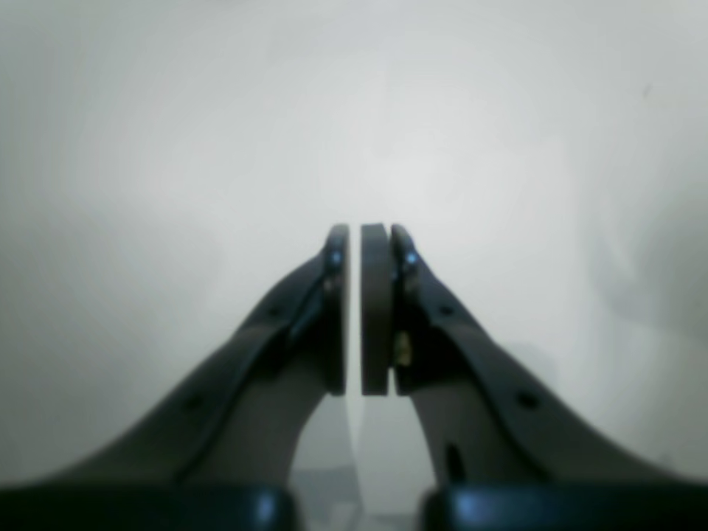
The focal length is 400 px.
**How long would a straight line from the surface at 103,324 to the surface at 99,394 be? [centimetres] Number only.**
2.9

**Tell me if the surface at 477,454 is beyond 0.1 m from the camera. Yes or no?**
No

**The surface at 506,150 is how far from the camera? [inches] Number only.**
6.7

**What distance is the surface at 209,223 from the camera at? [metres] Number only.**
0.172

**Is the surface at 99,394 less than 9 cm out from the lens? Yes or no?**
No

